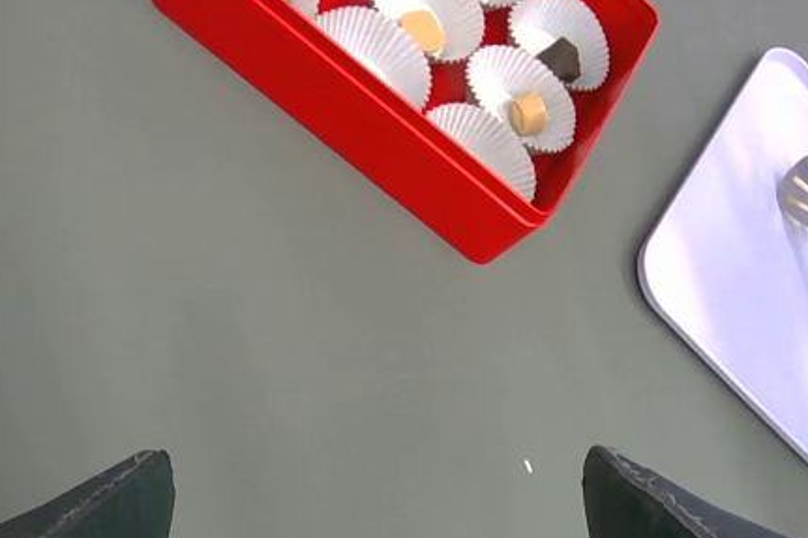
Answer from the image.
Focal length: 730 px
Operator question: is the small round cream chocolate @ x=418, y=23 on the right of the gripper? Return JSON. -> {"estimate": true}
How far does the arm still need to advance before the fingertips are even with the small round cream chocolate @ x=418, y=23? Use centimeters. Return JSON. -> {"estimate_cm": 36.9}
